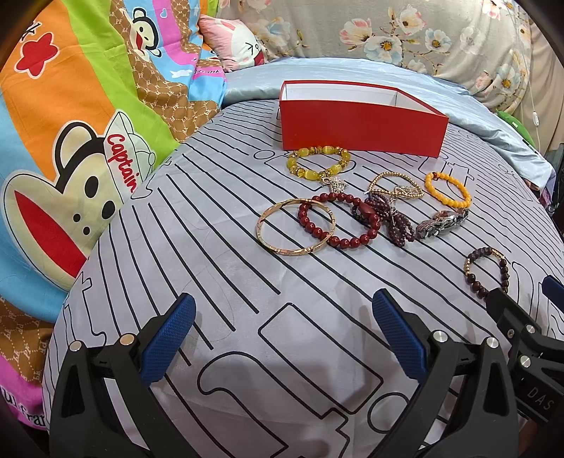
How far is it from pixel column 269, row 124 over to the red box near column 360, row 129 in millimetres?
159
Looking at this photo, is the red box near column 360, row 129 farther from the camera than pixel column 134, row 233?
yes
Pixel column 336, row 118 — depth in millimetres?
221
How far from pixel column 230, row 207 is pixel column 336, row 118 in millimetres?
156
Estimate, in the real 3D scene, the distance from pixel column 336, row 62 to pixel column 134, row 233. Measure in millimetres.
1153
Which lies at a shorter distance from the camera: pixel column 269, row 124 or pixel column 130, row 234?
pixel column 130, row 234
